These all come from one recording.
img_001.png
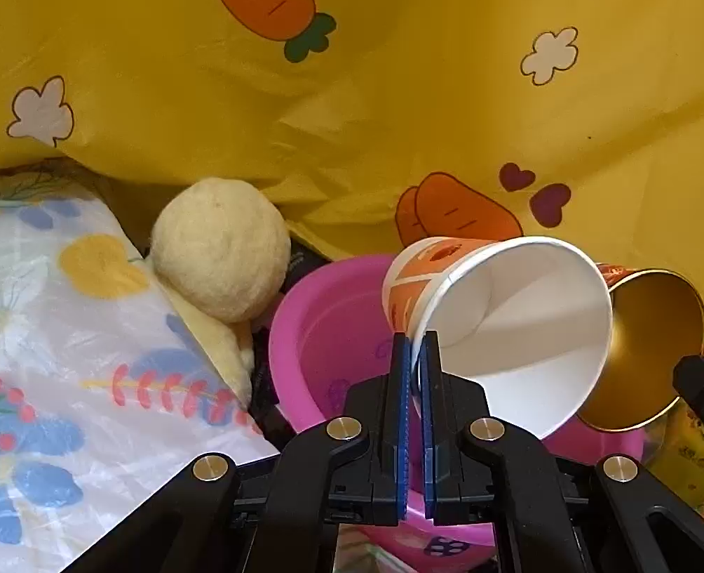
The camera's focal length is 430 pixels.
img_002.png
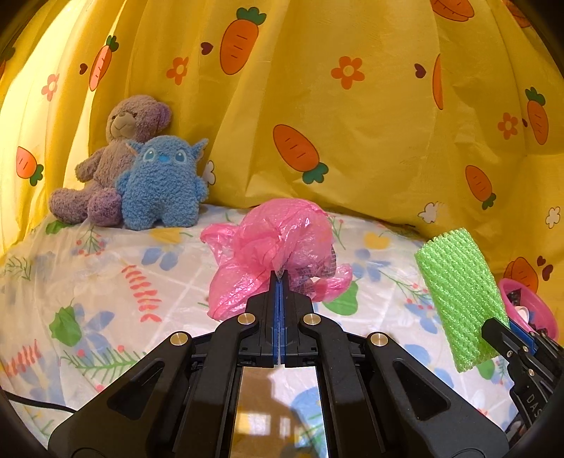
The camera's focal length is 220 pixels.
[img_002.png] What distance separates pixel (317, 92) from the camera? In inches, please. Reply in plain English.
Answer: Around 16.3 inches.
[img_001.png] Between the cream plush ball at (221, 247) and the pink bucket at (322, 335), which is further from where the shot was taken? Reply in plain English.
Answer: The cream plush ball, by depth.
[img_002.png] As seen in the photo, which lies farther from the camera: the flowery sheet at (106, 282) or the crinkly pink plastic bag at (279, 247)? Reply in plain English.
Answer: Looks like the flowery sheet.
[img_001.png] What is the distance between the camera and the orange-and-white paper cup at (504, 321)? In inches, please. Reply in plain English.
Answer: 6.5 inches, roughly.
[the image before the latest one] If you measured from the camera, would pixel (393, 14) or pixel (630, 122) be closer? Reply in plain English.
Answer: Going with pixel (630, 122).
